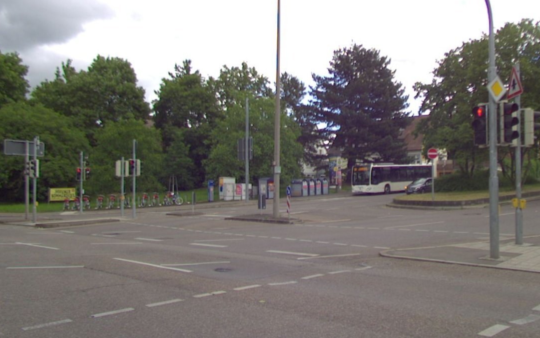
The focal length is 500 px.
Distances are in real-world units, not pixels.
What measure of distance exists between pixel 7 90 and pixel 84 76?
739 cm

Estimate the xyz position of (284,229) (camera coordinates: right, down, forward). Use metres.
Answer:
(0.53, 2.02, 17.12)

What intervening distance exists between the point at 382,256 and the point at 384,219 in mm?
10148

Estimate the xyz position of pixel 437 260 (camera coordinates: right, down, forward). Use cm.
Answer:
(316, 167, 914)

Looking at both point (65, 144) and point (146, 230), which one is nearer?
point (146, 230)

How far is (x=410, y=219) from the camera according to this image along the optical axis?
62.2 ft

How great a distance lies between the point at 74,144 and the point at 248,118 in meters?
17.1

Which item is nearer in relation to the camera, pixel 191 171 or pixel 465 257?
pixel 465 257

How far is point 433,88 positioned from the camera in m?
38.9

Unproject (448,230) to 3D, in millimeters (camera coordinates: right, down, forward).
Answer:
(5255, 1737, 14251)

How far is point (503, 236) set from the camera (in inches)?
462

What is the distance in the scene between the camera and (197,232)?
17.0 m

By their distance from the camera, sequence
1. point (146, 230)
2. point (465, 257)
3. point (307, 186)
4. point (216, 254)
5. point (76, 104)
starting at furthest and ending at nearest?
point (76, 104), point (307, 186), point (146, 230), point (216, 254), point (465, 257)

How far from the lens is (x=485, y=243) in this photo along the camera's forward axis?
423 inches

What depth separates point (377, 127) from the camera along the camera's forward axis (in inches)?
2372

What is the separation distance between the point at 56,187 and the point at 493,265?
41.0 m

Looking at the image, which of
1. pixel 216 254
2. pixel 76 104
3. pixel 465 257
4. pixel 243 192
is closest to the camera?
pixel 465 257

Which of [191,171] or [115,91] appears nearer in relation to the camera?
[115,91]

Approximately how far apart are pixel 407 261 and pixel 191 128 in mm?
50954

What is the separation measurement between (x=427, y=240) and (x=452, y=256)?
8.15 ft

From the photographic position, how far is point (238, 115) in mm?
49784

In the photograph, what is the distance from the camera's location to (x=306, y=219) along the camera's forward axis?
22.0 meters

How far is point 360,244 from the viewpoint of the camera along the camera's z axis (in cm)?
1202
